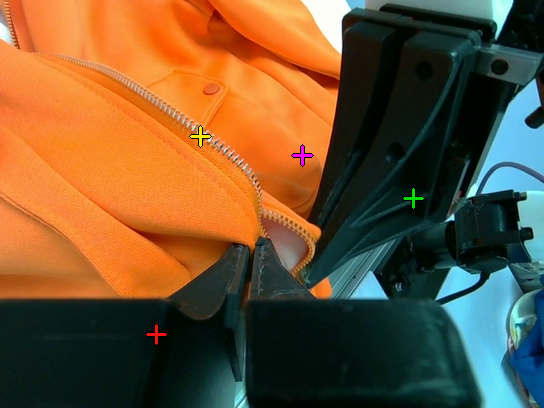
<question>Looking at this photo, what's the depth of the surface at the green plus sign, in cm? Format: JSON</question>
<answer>{"result_cm": 16.9}</answer>
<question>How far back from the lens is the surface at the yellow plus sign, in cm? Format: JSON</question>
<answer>{"result_cm": 13.0}</answer>
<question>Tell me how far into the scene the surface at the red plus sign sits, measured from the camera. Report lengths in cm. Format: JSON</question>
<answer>{"result_cm": 3.5}</answer>
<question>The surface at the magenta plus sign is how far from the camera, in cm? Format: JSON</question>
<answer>{"result_cm": 29.7}</answer>
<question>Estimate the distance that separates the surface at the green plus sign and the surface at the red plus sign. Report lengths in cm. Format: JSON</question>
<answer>{"result_cm": 16.1}</answer>
